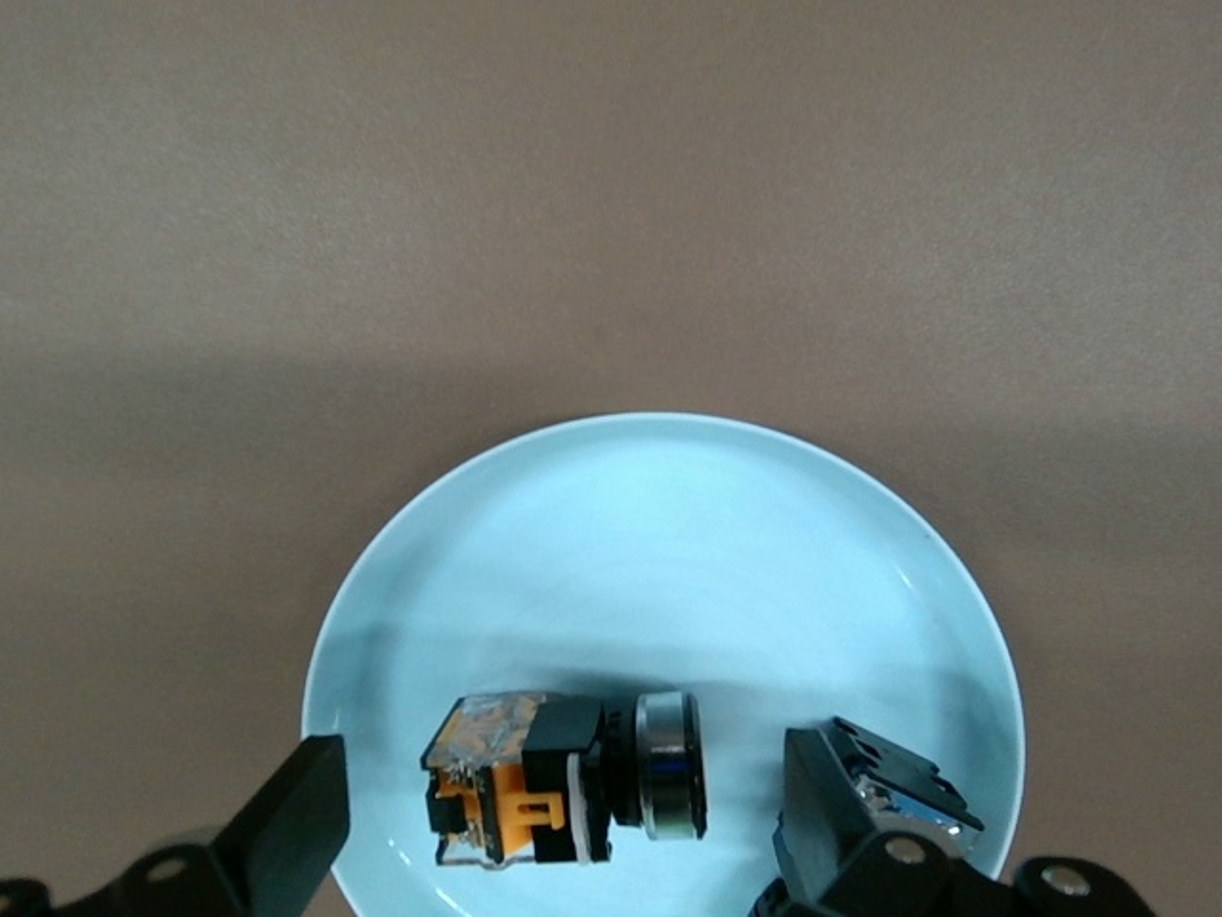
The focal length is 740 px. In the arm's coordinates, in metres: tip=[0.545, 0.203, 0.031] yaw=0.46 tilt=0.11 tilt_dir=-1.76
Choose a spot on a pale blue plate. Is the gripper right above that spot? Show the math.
Pale blue plate: at (671, 556)
Where the gripper would land: (578, 711)
Gap right in the image ~ 0.023 m
Gap up in the image ~ 0.031 m
Image right, in the arm's axes = (cos(yaw), sin(yaw)) = (cos(0.46), sin(0.46)) = (0.896, 0.444)
Image up, in the arm's axes = (-sin(yaw), cos(yaw)) = (-0.444, 0.896)
Move = gap right * image right + gap up * image up = 0.023 * (0.896, 0.444) + 0.031 * (-0.444, 0.896) = (0.007, 0.038) m
Target = tip + move = (0.545, 0.203) + (0.007, 0.038) = (0.552, 0.241) m
Length of the move = sqrt(0.007**2 + 0.038**2) = 0.039 m
Lined up (within 0.02 m)? 0.039 >= 0.02, so no
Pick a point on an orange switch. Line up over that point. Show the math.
Orange switch: at (562, 780)
Where the gripper would land: (578, 711)
Gap right in the image ~ -0.003 m
Gap up in the image ~ -0.012 m
Image right, in the arm's axes = (cos(yaw), sin(yaw)) = (cos(0.46), sin(0.46)) = (0.896, 0.444)
Image up, in the arm's axes = (-sin(yaw), cos(yaw)) = (-0.444, 0.896)
Move = gap right * image right + gap up * image up = -0.003 * (0.896, 0.444) + (-0.012) * (-0.444, 0.896) = (0.003, -0.012) m
Target = tip + move = (0.545, 0.203) + (0.003, -0.012) = (0.548, 0.191) m
Length of the move = sqrt(0.003**2 + (-0.012)**2) = 0.012 m
Lined up already (within 0.02 m)? 0.012 < 0.02, so yes
